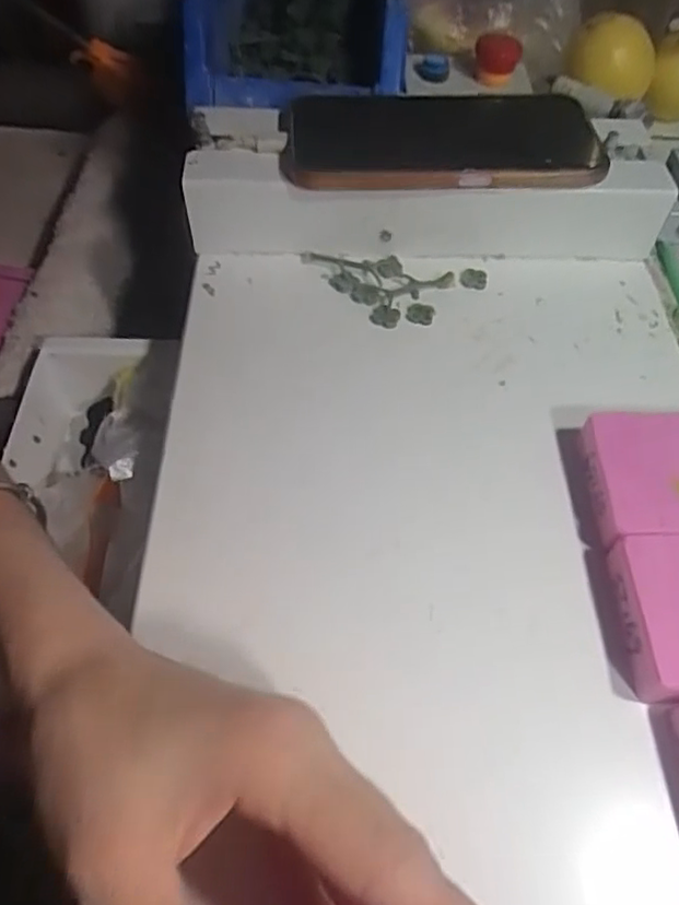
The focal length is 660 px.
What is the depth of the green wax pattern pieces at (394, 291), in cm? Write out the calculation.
Endpoints: (322, 278), (487, 281)
Real size ≈ 8.7 cm
Size in pixels = √((487 - 322)² + (281 - 278)²) = 165 px
Distance from the camera = focal length × real size / size in pixels = 660 × 8.7 / 165 = 34.8 cm
